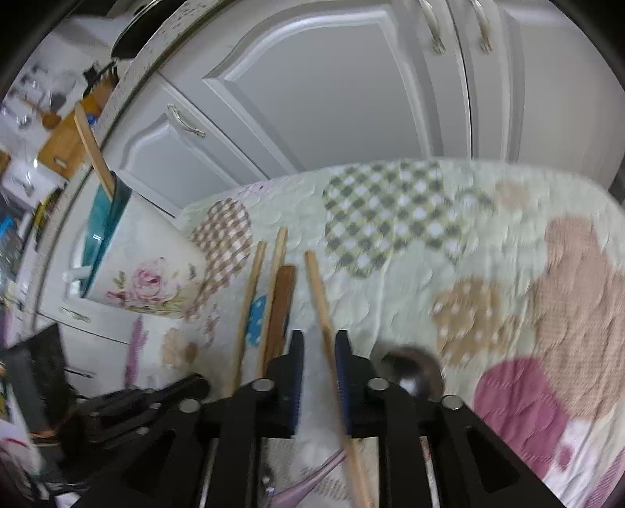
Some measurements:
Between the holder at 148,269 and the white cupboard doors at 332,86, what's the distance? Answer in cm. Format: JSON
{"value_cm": 34.8}
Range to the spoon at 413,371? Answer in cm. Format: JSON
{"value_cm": 9.9}
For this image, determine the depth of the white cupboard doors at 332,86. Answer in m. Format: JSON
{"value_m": 0.281}
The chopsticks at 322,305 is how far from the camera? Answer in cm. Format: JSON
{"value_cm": 15.8}
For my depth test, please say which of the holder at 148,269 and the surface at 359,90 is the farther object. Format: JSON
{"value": "surface at 359,90"}
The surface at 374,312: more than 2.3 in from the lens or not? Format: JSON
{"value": true}
